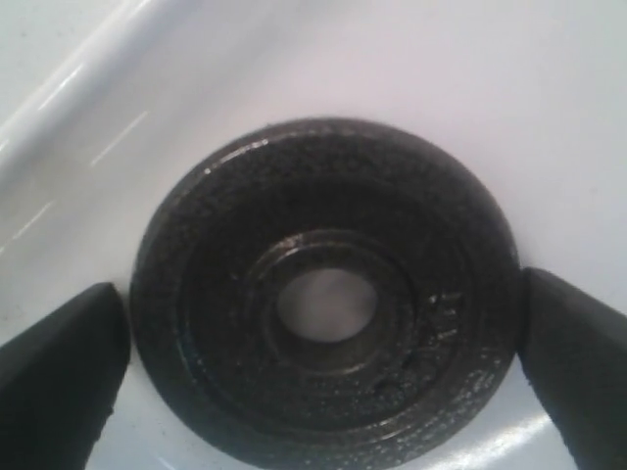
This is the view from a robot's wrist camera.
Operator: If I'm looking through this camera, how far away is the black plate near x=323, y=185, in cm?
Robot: Roughly 10.1 cm from the viewpoint.
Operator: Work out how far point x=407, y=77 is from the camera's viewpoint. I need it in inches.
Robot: Depth: 4.3 in.
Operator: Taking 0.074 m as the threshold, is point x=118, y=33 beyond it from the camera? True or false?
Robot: True.
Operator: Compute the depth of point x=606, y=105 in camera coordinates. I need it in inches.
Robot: Estimated at 4.4 in.
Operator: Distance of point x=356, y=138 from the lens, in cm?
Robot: It's about 9.9 cm away.
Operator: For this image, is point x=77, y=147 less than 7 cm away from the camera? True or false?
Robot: False.
